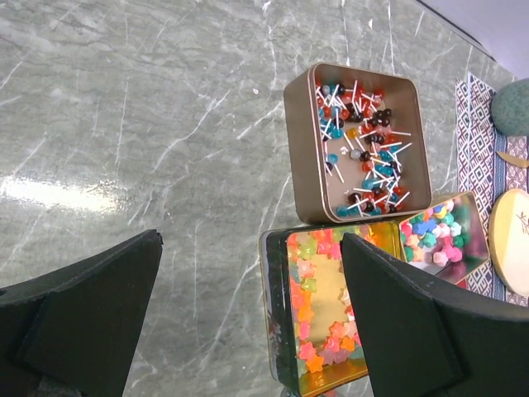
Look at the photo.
(1) To center the gripper on the brown tin @ (318, 192), go left or right?
Solution: Right.
(2) How far must I push the gripper forward so the fingertips line up with the brown tin @ (318, 192), in inches? No need to be exact.
Solution: 6 in.
